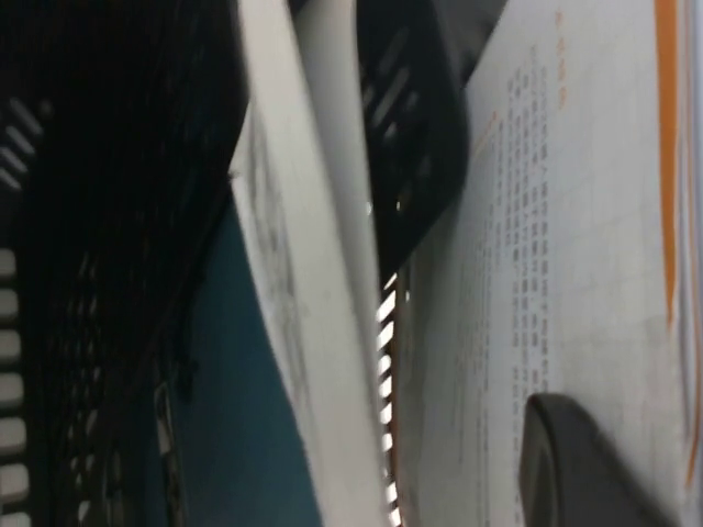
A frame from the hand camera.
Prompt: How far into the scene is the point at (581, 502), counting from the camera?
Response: It's about 77 millimeters away.

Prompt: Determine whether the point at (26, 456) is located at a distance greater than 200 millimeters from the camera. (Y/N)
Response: Y

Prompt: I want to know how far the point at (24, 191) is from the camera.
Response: It's 301 millimeters away.

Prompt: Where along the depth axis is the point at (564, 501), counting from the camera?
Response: Somewhere near 77 millimeters.

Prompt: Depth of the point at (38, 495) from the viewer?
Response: 323 millimeters, roughly.

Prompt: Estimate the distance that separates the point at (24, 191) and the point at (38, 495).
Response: That's roughly 146 millimeters.

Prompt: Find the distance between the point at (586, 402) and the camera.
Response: Maybe 109 millimeters.

